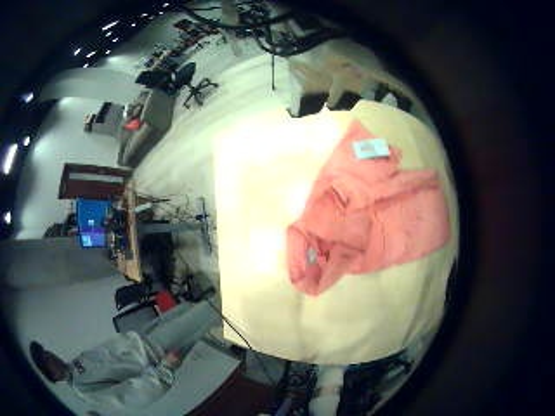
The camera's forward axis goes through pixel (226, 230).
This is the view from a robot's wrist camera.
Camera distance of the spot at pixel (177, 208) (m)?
About 1.79 m.
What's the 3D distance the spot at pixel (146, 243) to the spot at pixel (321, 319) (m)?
About 2.12 m apart.
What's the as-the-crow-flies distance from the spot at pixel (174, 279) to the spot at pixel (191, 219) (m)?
Roughly 1.09 m in a straight line.
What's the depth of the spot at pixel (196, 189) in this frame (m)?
Its depth is about 1.57 m.
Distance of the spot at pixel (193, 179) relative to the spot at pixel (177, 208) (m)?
They're about 0.49 m apart.
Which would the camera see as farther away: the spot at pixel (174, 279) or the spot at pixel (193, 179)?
The spot at pixel (174, 279), it's more distant.
